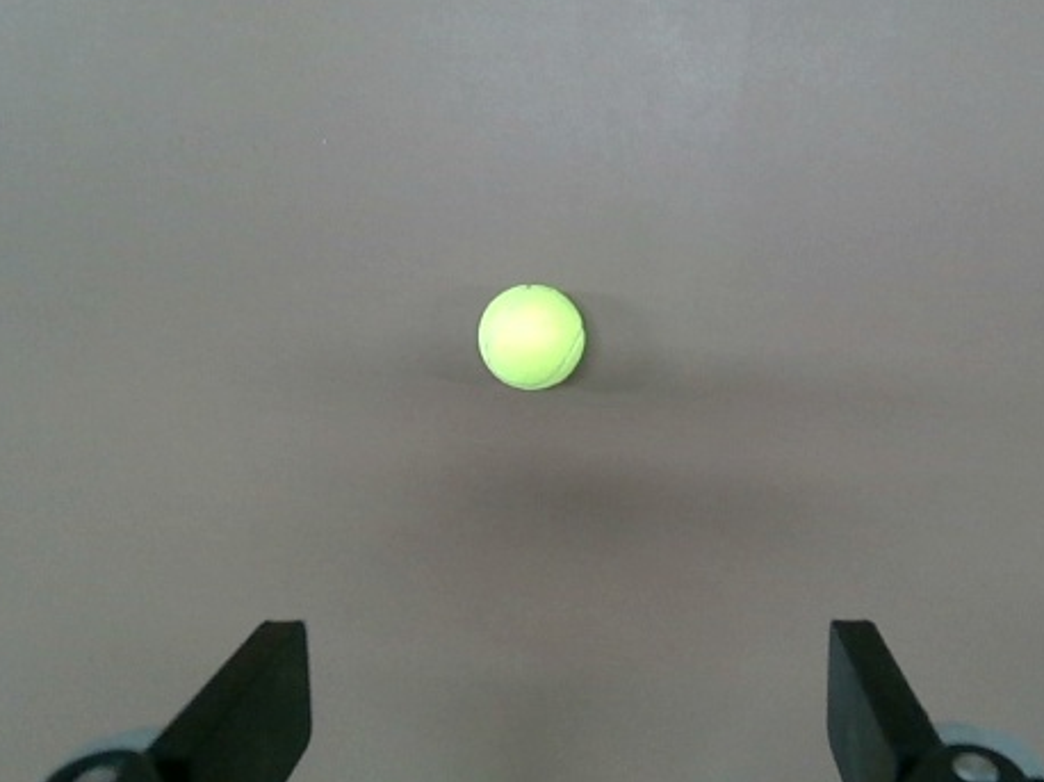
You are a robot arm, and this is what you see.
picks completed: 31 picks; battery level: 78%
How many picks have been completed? 31 picks have been completed.
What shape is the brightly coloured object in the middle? Round, like a sphere
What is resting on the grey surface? A yellow-green ball
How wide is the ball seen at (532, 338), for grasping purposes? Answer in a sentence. For the ball seen at (532, 338), the width is 0.067 meters.
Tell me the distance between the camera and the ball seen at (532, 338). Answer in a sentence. In camera coordinates, the ball seen at (532, 338) has a depth of 0.532 meters.
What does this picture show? A bright yellow-green ball sits on a plain grey surface, with two dark gripper fingers at the bottom edge of the view.
